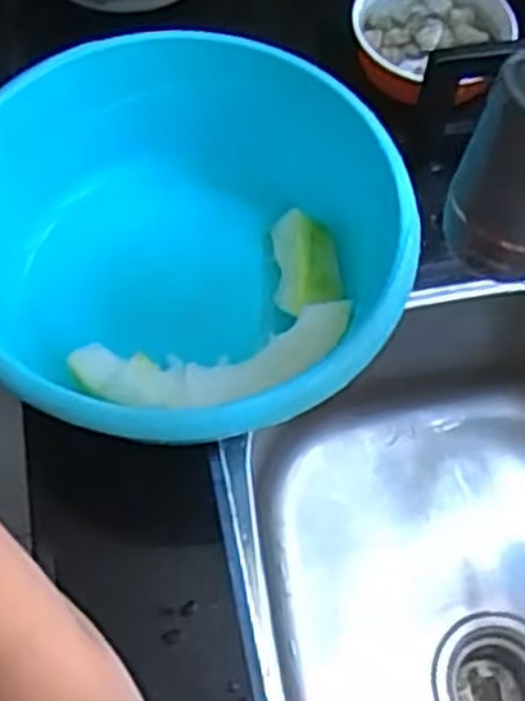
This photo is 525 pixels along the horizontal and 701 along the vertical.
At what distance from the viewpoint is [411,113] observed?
0.77 metres

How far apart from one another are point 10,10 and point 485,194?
1042 millimetres

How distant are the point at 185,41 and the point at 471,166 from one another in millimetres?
321

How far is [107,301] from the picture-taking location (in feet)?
2.53

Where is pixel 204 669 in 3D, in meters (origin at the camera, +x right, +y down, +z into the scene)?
(-0.035, 0.193, 0.596)

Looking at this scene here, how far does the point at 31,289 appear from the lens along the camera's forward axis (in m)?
0.74

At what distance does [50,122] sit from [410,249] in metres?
0.30

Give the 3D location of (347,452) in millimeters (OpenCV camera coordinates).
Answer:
(77, 91, 863)

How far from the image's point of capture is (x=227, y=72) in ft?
2.28

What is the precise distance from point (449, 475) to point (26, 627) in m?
0.60

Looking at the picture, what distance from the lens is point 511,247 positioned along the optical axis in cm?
44.3

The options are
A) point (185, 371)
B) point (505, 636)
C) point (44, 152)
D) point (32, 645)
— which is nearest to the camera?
point (32, 645)

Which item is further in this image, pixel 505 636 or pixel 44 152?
pixel 505 636

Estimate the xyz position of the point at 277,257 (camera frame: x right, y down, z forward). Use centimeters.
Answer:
(1.2, -7.2, 70.6)

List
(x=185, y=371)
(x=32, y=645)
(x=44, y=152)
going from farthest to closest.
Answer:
(x=44, y=152)
(x=185, y=371)
(x=32, y=645)

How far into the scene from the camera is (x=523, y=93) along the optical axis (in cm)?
39.6

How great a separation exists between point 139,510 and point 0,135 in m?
0.31

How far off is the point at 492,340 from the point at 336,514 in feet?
0.69

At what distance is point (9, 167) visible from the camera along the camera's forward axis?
69.6 centimetres

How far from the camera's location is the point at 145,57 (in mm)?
685

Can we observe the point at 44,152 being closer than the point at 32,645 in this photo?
No

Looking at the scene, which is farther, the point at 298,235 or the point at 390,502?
the point at 390,502

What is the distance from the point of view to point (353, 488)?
2.822 ft
